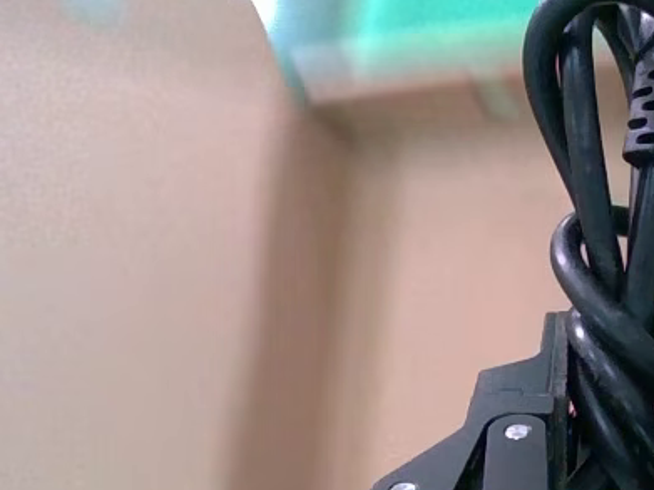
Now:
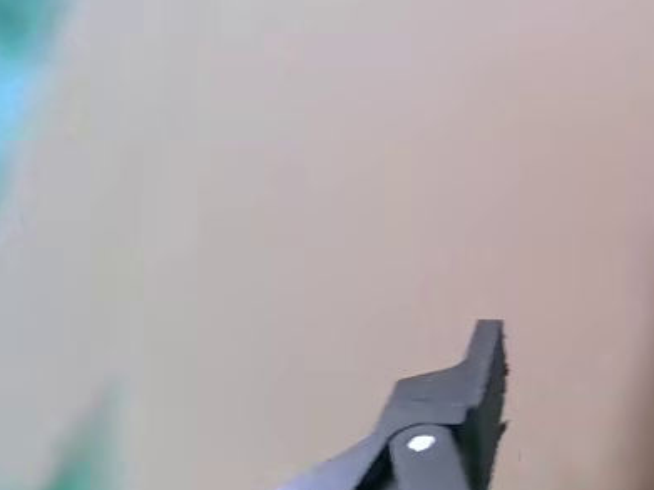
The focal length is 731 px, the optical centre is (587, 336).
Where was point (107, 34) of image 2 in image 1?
out of view
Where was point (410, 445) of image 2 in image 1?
on the gripper
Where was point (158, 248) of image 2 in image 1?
out of view
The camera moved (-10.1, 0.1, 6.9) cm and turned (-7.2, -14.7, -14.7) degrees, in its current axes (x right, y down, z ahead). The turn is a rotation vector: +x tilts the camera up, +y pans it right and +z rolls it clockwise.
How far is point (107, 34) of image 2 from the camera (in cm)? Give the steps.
Same point in image 1: out of view, so can't triangulate
Depth by eye: about 65.0 cm
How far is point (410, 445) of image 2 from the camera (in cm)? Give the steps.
Same point in image 1: it moves with the camera, so can't triangulate
Depth by eye: about 10.9 cm
